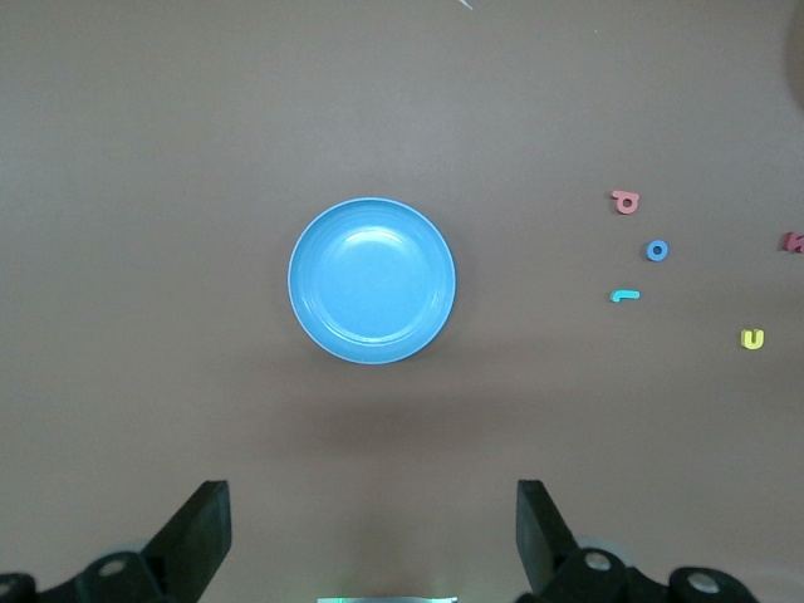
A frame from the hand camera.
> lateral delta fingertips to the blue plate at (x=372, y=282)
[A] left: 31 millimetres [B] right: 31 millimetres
[A]
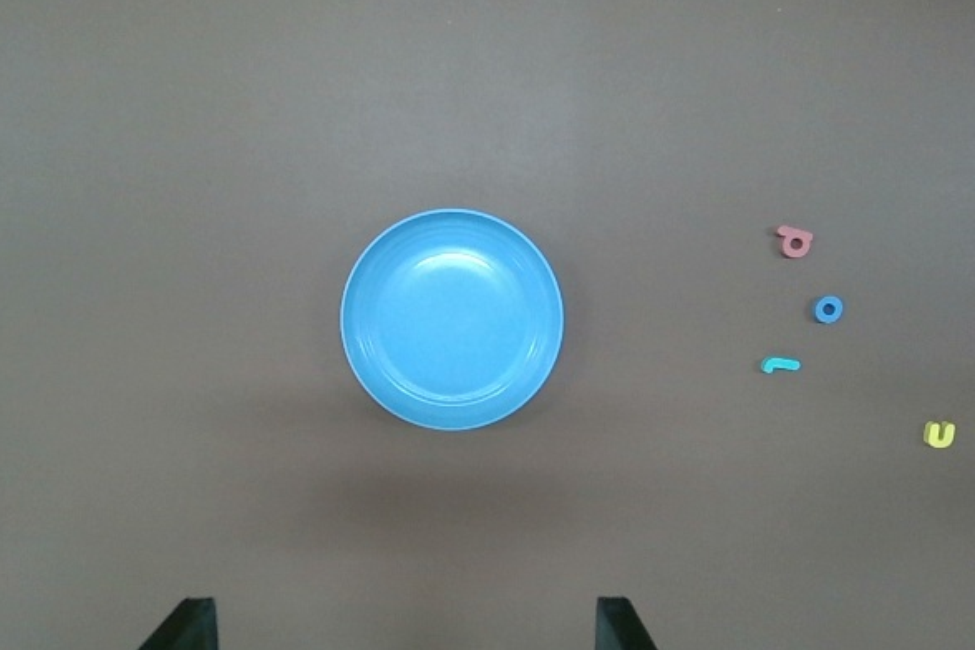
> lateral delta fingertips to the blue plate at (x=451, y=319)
Right: 12 millimetres.
